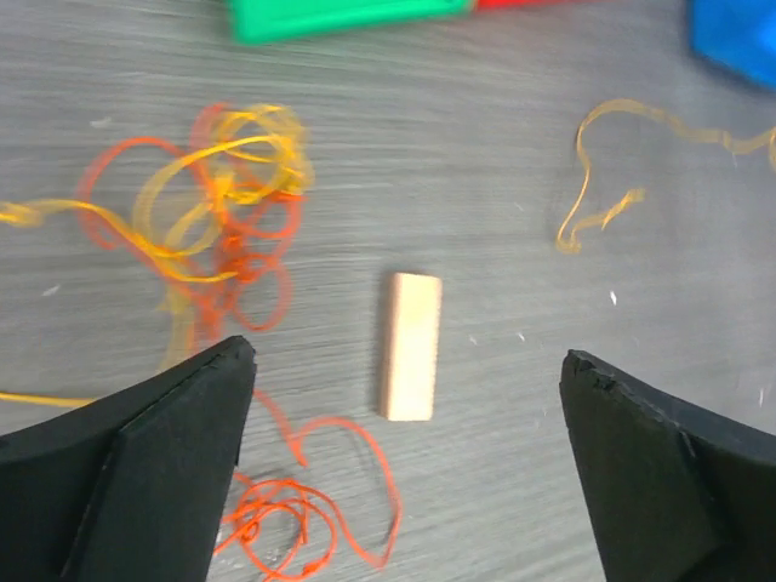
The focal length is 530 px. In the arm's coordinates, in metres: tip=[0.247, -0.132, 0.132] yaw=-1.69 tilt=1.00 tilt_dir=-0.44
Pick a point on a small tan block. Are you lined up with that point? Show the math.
Small tan block: pixel (415, 302)
Going straight down, the gripper lands at: (300, 341)
Gap right in the image ≈ 0.056 m
Gap up in the image ≈ 0.020 m
Image right, in the arm's axes = (cos(yaw), sin(yaw)) = (cos(-1.69), sin(-1.69)) = (-0.119, -0.993)
Image up, in the arm's axes = (-sin(yaw), cos(yaw)) = (0.993, -0.119)
Move = gap right · image right + gap up · image up = 0.056 · (-0.119, -0.993) + 0.020 · (0.993, -0.119) = (0.013, -0.058) m
Goal = tip + move = (0.247, -0.132) + (0.013, -0.058) = (0.260, -0.190) m
Length of the move = √(0.013² + (-0.058)²) = 0.059 m
Lined up (within 0.02 m)? 0.059 ≥ 0.02, so no
